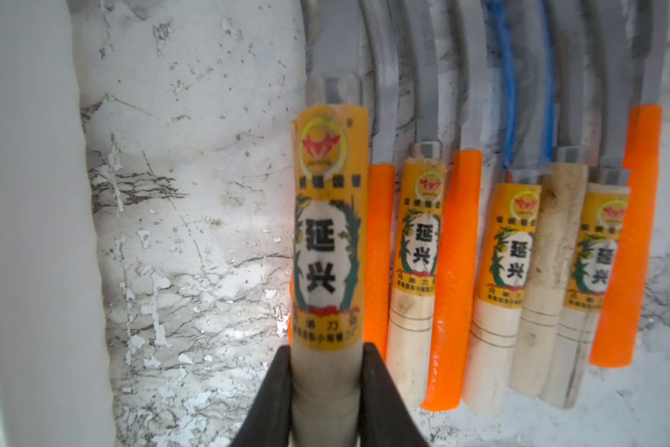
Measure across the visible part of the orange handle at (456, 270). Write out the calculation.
True size ≈ 14.0 cm
Opposite edges: (440, 410), (470, 150)
Size in pixels = √((470 − 440)² + (410 − 150)²) = 262 px
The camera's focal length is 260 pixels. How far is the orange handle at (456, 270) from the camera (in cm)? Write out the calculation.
Distance = focal length × true size / size in pixels = 260 × 14.0 / 262 = 13.9 cm
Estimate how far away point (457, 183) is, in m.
0.142
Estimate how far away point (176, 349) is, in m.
0.157
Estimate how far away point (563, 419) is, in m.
0.187
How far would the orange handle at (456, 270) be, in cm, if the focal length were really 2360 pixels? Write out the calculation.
Distance = focal length × true size / size in pixels = 2360 × 14.0 / 262 = 126.1 cm
